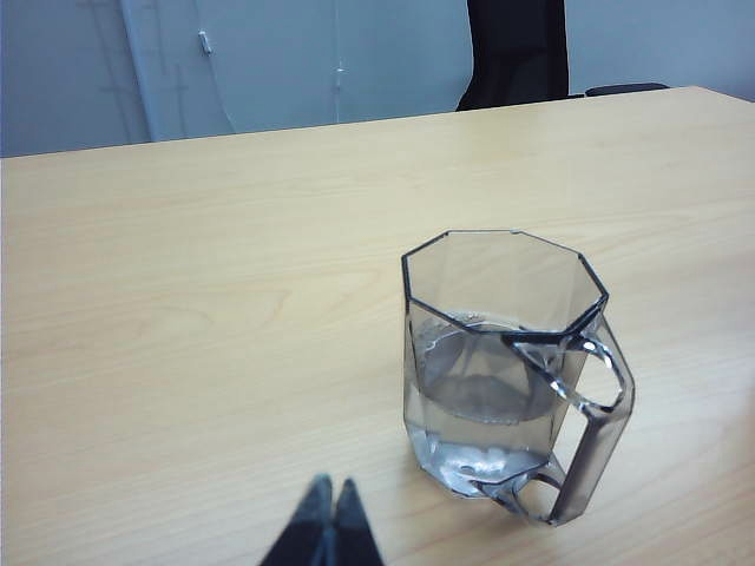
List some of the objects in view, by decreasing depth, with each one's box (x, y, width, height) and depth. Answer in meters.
1. black office chair: [457, 0, 210, 111]; 1.417 m
2. clear plastic mug: [402, 230, 233, 295]; 0.253 m

